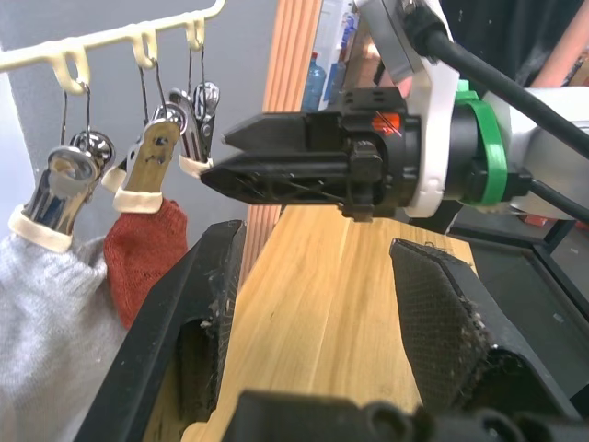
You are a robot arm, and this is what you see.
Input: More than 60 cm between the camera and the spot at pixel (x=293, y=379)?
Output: no
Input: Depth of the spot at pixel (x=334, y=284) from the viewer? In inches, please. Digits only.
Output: 18.1
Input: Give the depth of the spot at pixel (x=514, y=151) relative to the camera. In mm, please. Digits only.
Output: 153
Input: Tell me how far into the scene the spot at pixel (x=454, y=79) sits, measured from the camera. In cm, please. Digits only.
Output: 13.9
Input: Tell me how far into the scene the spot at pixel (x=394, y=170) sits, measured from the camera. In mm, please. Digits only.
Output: 149
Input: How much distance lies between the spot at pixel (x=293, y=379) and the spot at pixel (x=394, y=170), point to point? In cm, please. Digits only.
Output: 27.3
